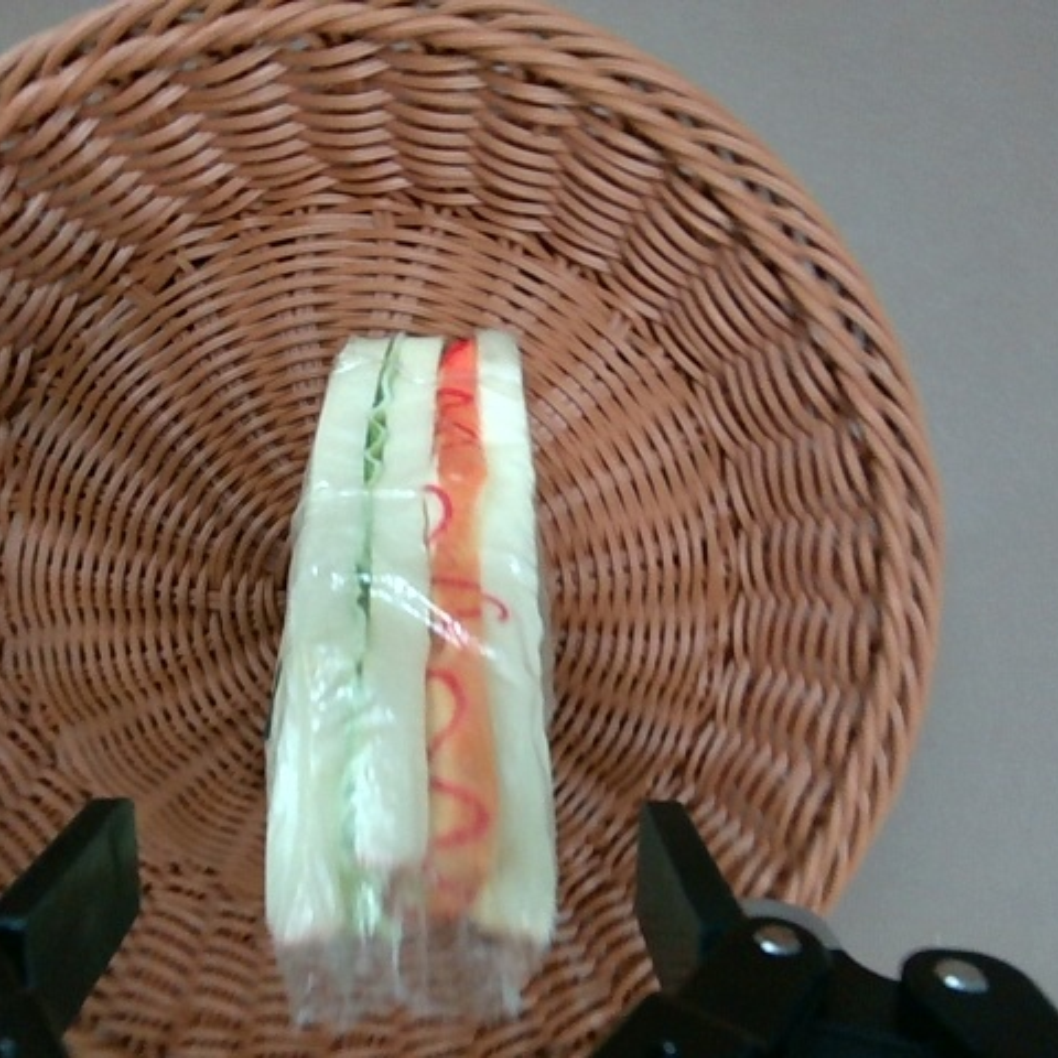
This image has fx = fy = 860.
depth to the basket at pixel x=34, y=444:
24.6 cm
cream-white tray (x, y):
not visible
